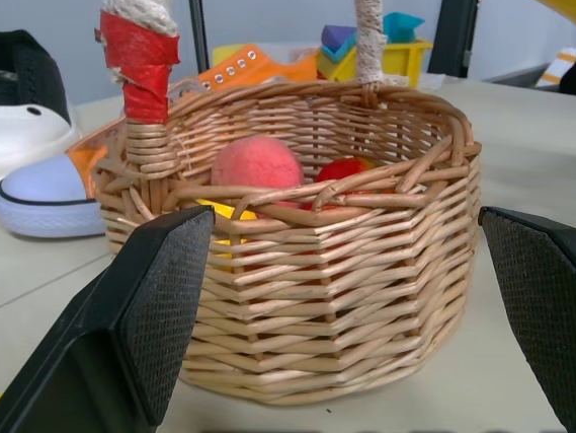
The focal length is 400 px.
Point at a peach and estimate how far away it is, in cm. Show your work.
Pixel: (256, 163)
Opposite edges: (215, 159), (298, 162)
Span in pixels = √((298 − 215)² + (162 − 159)²) = 83 px
Real span ≈ 5.7 cm
Depth = focal length × real span / span in pixels = 400 × 5.7 / 83 = 27.5 cm
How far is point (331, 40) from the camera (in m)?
0.61
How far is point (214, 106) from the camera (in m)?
0.28
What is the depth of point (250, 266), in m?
0.14
